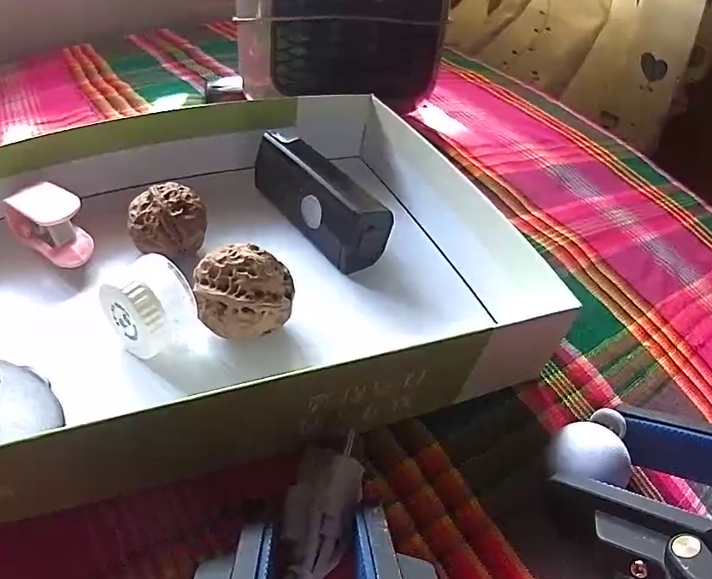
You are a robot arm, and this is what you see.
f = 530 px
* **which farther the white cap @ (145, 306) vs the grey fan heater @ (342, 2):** The grey fan heater.
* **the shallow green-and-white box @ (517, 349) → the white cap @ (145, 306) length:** 105 mm.
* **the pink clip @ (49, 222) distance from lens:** 156 mm.
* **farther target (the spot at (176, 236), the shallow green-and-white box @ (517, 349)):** The spot at (176, 236).
